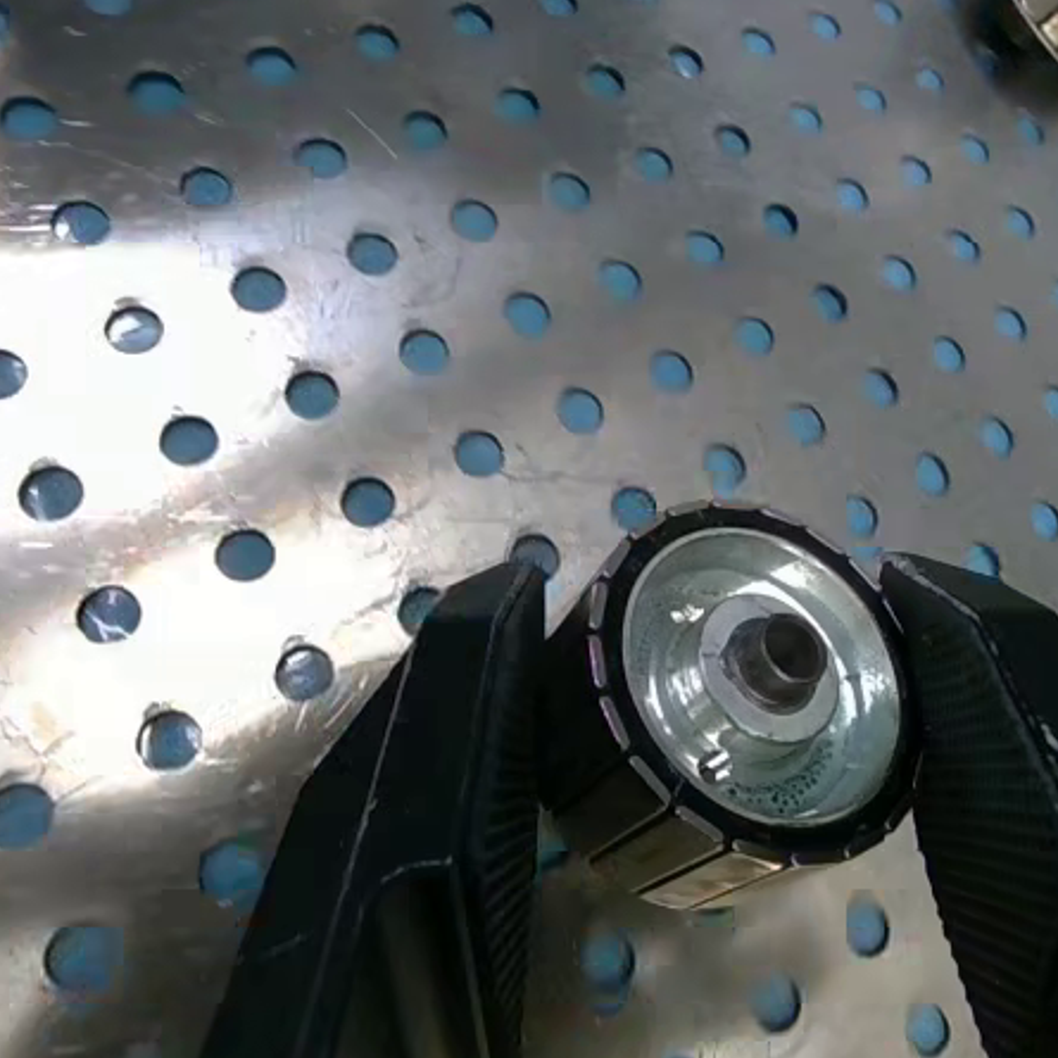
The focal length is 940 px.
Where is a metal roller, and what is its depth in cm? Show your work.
Position in the image: (726, 721)
Edges: (657, 523), (770, 874)
Size in pixels = sqrt((770 - 657)^2 + (874 - 523)^2) = 369 px
Physical size: about 3.6 cm
Distance = focal length * physical size / size in pixels = 940 * 3.6 / 369 = 9.2 cm
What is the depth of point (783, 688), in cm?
8.8
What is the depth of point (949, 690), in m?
0.085
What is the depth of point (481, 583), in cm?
9.7
